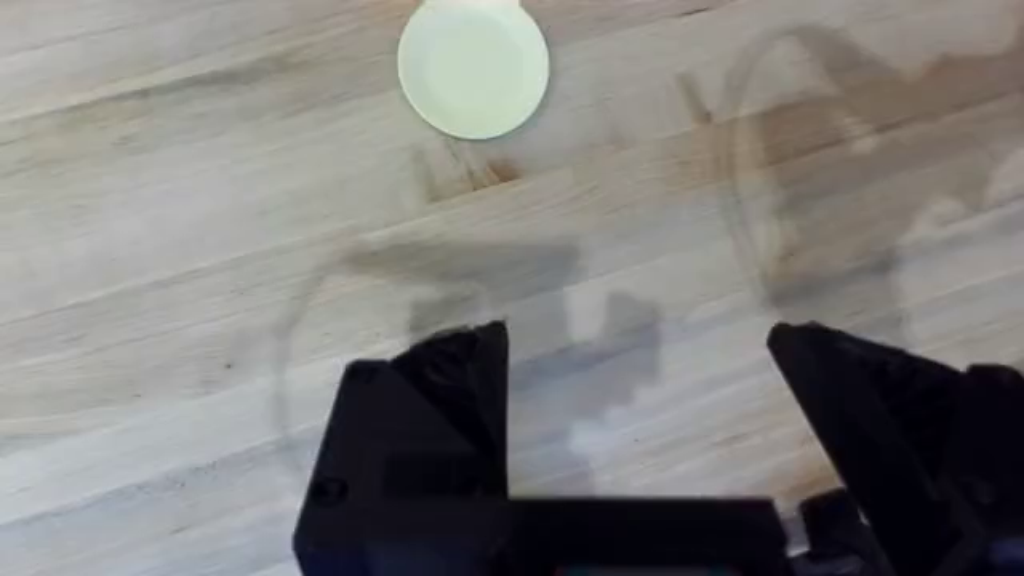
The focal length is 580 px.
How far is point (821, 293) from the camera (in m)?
0.481
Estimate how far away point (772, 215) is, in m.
0.476
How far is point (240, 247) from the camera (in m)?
0.434
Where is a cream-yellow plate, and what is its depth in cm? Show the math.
Pixel: (474, 69)
Edge pixels: (399, 69), (548, 69)
Apparent span = 548 − 399 = 149 px
Physical span ≈ 11.3 cm
Depth = focal length × physical span ÷ apparent span = 580 × 11.3 ÷ 149 = 44.0 cm
